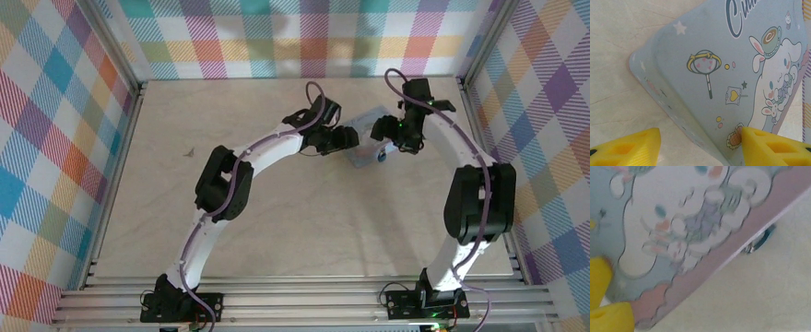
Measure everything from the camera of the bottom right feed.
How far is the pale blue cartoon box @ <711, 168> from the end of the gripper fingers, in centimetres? approx. 6.7cm
